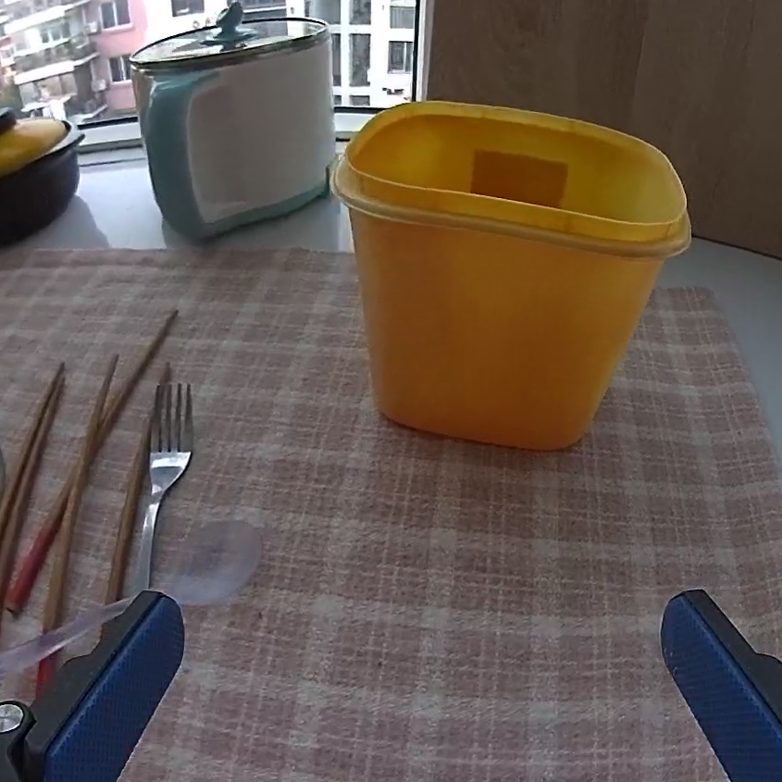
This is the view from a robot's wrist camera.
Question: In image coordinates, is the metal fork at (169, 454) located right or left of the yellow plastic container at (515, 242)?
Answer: left

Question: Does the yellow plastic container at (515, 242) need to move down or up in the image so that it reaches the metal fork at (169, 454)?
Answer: down

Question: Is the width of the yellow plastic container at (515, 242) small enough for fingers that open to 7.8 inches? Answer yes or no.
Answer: yes

